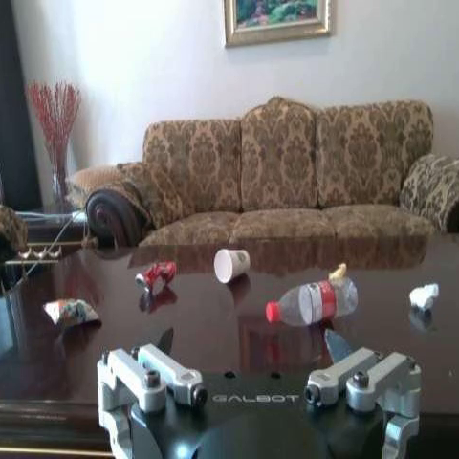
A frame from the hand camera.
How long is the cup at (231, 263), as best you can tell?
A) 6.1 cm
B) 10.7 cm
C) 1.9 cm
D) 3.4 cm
B
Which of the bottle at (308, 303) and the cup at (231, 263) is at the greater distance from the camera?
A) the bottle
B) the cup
B
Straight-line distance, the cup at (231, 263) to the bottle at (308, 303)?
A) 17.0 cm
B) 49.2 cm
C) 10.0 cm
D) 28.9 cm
D
